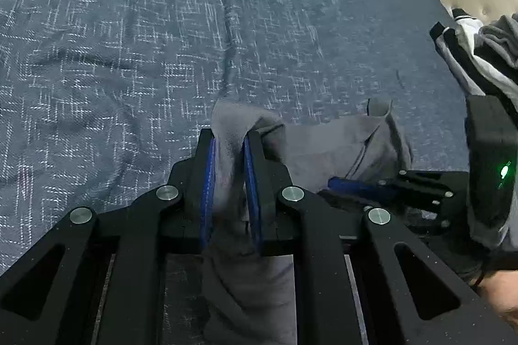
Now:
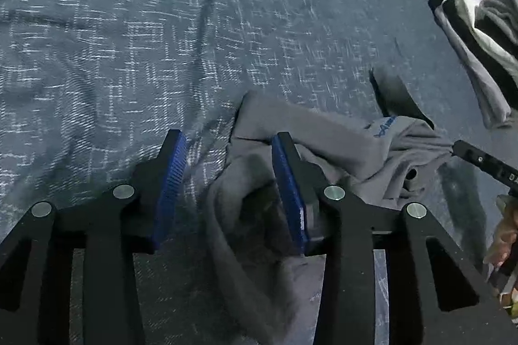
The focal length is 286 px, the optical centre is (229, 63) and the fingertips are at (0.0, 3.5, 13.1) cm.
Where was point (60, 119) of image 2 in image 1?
[111, 146]
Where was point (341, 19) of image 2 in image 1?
[345, 56]
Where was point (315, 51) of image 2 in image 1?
[322, 87]
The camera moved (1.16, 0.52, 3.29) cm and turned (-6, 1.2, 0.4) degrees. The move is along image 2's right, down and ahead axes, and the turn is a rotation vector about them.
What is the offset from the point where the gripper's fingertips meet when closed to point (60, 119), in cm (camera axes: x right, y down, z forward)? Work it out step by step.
In image 1: (111, 146)
Lens distortion: too large to triangulate
Estimated depth ≈ 12.3 cm
Right of the camera ≈ -8.5 cm
Down from the camera ≈ 2.8 cm
From the fingertips = (right, down, depth) − fingertips = (-8.5, 2.8, 12.3) − (0.0, 3.5, 13.1) = (-8.5, -0.7, -0.8) cm
If I closed now, would that point be between the fingertips? no
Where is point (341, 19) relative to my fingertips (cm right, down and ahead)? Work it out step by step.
In image 1: (345, 56)
Lens distortion: small
With the camera's turn undone = (345, 56) rotated by (6, -1.2, -0.4) degrees = (339, 25)
Parallax in y = 25 − 19 = 6 px, too small to triangulate
Estimated depth ≈ 30.7 cm
Right of the camera ≈ 12.8 cm
Down from the camera ≈ -5.0 cm
From the fingertips = (right, down, depth) − fingertips = (12.8, -5.0, 30.7) − (0.0, 3.5, 13.1) = (12.8, -8.5, 17.6) cm
If I closed now, would that point be between the fingertips? no
